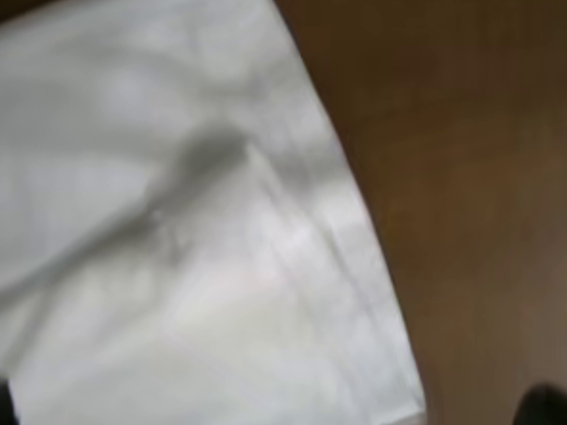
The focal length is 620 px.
Question: Camera-to-spot at column 10, row 335 range? In cm, please. Tell me briefly.
Answer: About 33.4cm from the camera.

Question: How far does the camera sit from the spot at column 498, row 324? In cm, please. Tell me briefly.
Answer: I'd say 28.4cm.

Question: Give the depth of the spot at column 412, row 100 relative to the camera. In cm, please. Tell me briefly.
Answer: I'd estimate 27.2cm.

